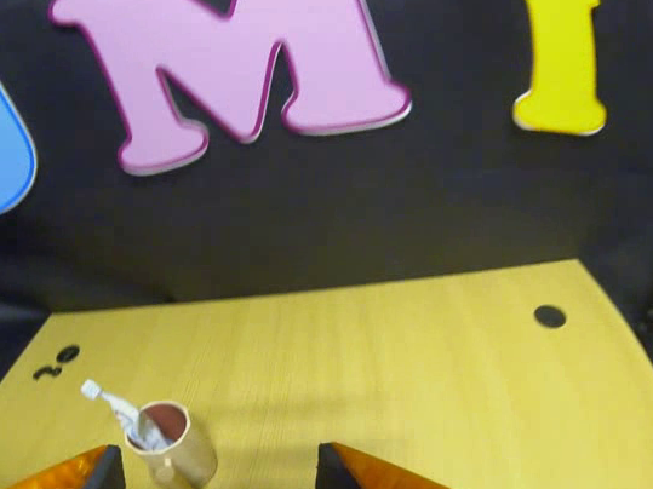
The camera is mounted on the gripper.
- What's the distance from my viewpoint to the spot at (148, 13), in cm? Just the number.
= 30.2
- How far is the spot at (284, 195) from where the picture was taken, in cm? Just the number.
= 48.6
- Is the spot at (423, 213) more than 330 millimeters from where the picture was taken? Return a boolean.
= true
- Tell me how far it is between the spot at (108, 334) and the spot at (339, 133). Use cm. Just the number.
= 57.3
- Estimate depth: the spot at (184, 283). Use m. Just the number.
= 0.599
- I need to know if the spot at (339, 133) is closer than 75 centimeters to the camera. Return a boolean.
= true
